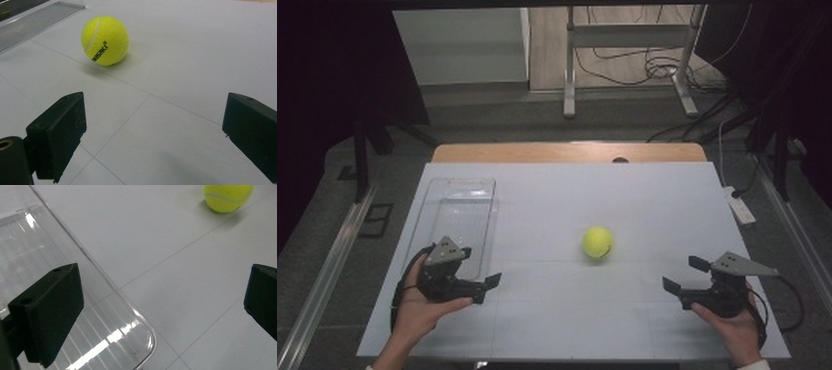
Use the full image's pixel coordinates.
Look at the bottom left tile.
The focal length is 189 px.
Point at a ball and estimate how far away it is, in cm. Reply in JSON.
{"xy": [229, 196], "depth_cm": 24.9}
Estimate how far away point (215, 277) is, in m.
0.225
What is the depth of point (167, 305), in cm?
19.8
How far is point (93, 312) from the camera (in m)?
0.184
